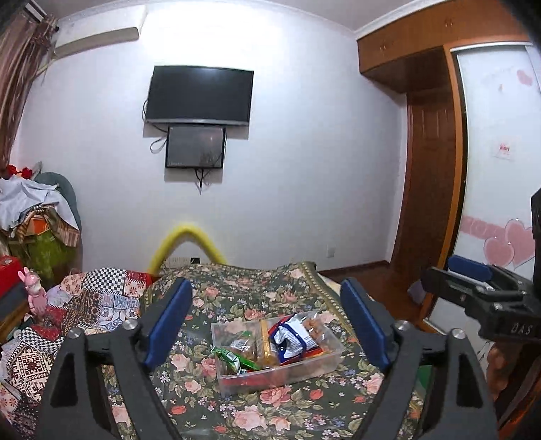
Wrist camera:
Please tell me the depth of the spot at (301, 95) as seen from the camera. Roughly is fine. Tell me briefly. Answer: The spot at (301, 95) has a depth from the camera of 151 centimetres.
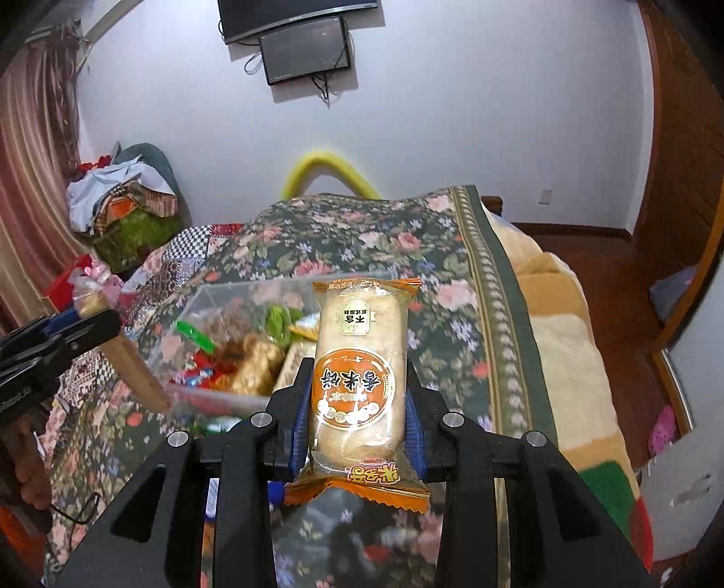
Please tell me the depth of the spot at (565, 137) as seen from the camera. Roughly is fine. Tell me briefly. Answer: The spot at (565, 137) has a depth from the camera of 98 centimetres.
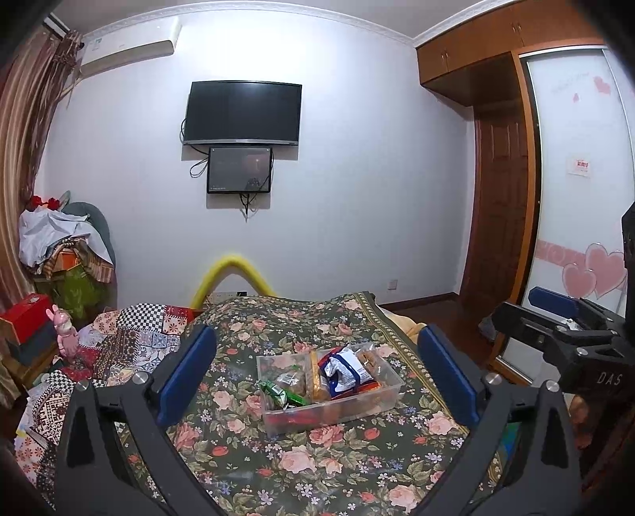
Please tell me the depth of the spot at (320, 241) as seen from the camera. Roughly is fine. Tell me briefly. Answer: The spot at (320, 241) has a depth from the camera of 167 centimetres.
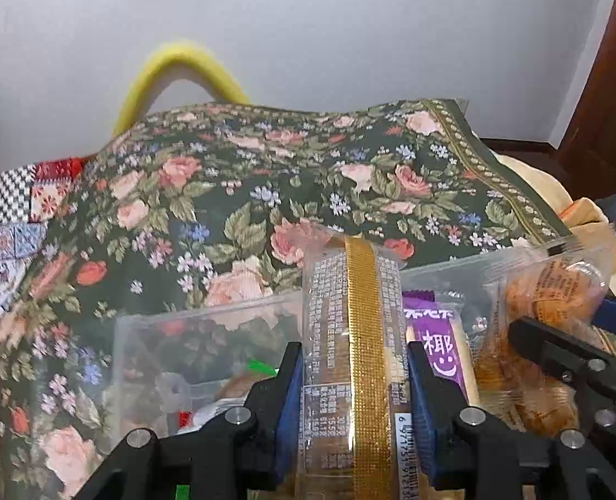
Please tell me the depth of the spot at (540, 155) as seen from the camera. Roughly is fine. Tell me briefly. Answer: The spot at (540, 155) has a depth from the camera of 170 centimetres.
